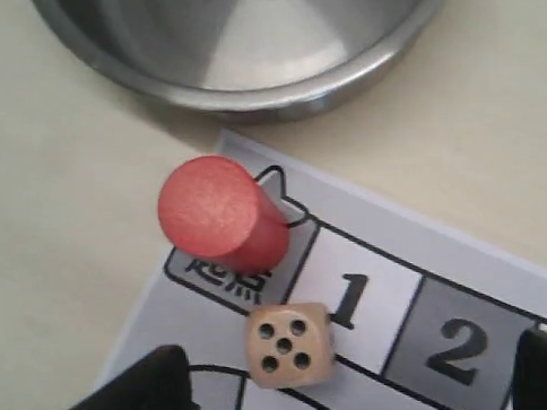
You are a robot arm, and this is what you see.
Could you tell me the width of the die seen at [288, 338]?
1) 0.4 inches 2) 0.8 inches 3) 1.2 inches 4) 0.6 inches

3)

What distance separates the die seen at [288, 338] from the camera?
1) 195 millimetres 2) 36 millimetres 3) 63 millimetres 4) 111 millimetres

1)

